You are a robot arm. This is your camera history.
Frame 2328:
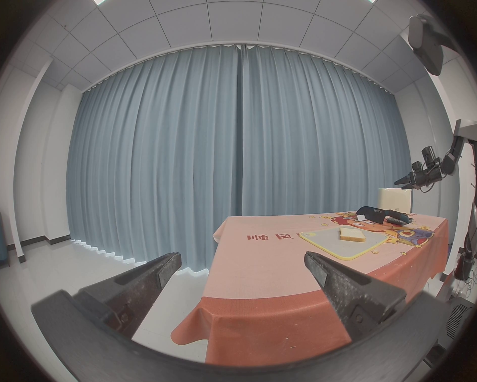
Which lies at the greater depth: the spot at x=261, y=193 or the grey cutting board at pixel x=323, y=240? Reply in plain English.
My answer is the spot at x=261, y=193.
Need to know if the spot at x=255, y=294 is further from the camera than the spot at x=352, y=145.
nope
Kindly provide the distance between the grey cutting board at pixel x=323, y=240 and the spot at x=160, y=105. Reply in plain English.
Straight line: 1768 mm.
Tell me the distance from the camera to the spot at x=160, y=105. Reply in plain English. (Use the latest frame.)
About 1161 mm.
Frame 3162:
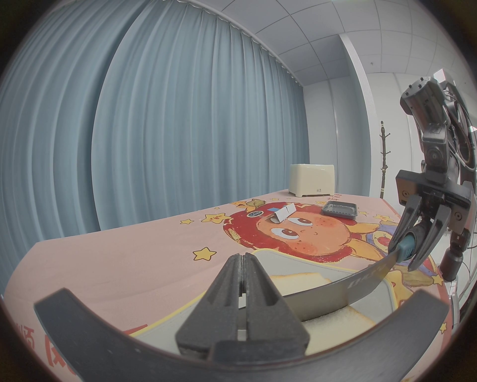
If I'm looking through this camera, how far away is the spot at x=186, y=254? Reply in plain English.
About 188 mm from the camera.
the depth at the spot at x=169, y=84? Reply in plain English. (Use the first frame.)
I'd estimate 1145 mm.
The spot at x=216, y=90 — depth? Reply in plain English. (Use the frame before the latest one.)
It's about 1156 mm away.
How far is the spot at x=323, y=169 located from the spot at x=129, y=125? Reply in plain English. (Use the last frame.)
~1082 mm
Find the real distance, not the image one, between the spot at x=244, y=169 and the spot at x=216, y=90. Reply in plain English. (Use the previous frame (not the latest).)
approx 899 mm
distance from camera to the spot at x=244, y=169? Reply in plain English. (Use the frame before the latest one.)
Looks like 1151 mm.
